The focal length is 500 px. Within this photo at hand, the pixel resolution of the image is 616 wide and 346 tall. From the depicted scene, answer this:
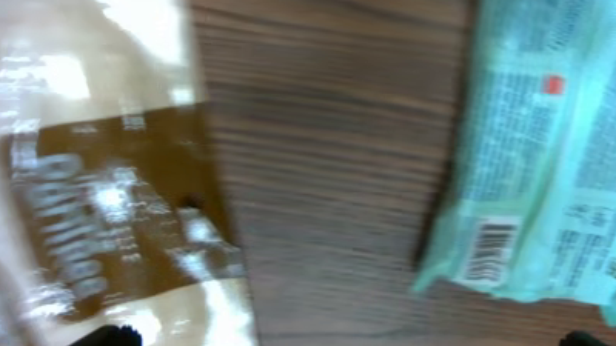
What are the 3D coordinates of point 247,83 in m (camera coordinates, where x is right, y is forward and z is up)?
(-0.020, 0.171, 0.030)

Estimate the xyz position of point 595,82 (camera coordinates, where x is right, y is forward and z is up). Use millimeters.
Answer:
(82, 135, 26)

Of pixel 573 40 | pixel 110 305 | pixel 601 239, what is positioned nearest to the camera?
pixel 573 40

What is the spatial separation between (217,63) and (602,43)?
0.386ft

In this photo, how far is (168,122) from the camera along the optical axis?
17.5cm

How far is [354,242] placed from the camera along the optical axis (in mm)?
187

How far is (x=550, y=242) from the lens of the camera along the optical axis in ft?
0.514

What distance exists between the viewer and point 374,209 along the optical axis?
182mm

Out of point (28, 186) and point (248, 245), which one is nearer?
point (28, 186)

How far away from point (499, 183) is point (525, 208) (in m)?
0.012

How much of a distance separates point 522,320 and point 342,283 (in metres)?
0.073

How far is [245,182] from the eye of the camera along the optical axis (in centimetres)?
18.4

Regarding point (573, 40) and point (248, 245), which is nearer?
point (573, 40)

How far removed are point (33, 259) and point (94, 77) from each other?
66 millimetres

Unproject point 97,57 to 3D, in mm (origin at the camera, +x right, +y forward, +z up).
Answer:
(-68, 169, 38)

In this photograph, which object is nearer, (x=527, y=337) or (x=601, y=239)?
(x=601, y=239)

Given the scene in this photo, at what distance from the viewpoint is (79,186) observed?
0.173m

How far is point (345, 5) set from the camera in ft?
0.519

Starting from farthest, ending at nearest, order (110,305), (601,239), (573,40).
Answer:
1. (110,305)
2. (601,239)
3. (573,40)

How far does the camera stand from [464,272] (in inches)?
6.60

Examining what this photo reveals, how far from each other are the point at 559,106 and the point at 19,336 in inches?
8.02

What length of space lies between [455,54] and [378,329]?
0.366ft

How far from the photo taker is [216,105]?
0.575 feet
